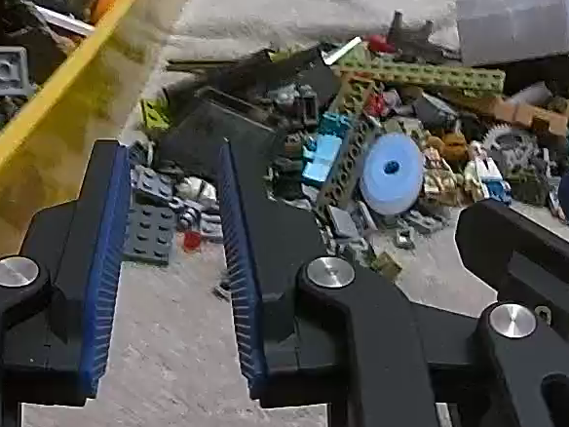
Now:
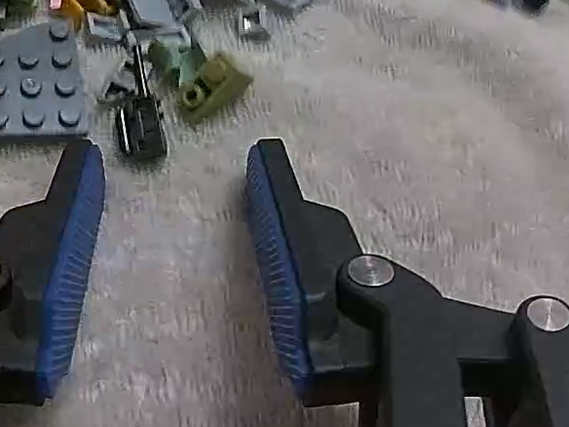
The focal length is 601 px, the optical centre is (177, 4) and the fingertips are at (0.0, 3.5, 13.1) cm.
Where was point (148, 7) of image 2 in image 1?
[343, 225]
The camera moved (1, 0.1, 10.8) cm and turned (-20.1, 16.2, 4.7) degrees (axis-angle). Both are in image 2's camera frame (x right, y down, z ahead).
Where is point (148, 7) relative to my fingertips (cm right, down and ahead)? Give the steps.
Match in image 1: (343, 225)
Lens distortion: too large to triangulate
Estimated depth ≈ 15.3 cm
Right of the camera = (x − centre x) × depth / focal length = (148 − 177) × 15.3 / 601 = -0.7 cm
Down from the camera = (y − centre y) × depth / focal length = (7 − 4) × 15.3 / 601 = 0.1 cm
From the fingertips = (right, down, depth) − fingertips = (-0.7, 0.1, 15.3) − (0.0, 3.5, 13.1) = (-0.7, -3.4, 2.2) cm
Would the fingertips close on that exact spot? no
